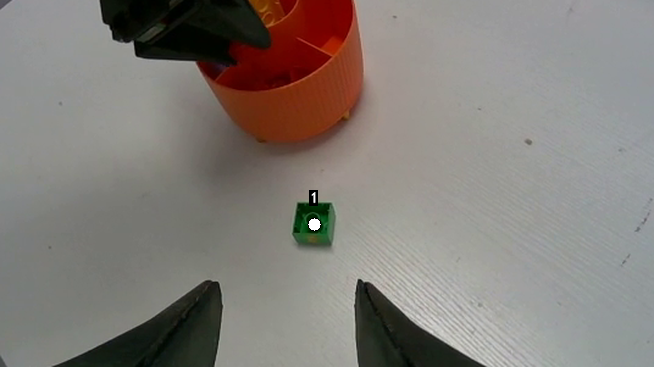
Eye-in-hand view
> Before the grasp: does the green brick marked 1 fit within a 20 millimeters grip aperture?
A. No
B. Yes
A. No
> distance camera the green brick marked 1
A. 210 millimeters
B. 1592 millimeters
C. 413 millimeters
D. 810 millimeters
C. 413 millimeters
